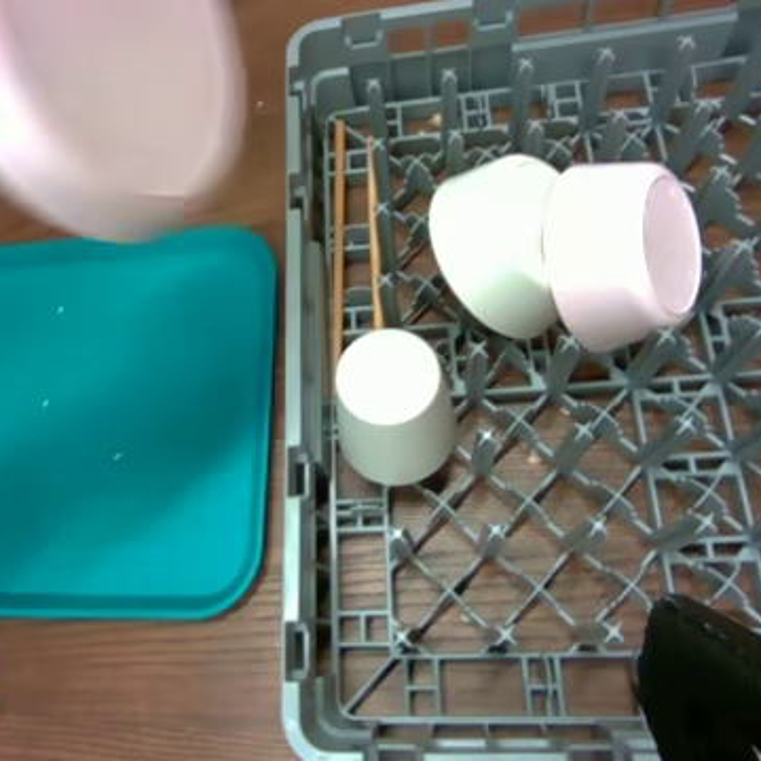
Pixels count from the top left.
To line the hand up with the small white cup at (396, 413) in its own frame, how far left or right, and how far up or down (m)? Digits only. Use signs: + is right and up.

+0.042, -0.095

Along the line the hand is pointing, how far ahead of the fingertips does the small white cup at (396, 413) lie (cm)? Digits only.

24.8

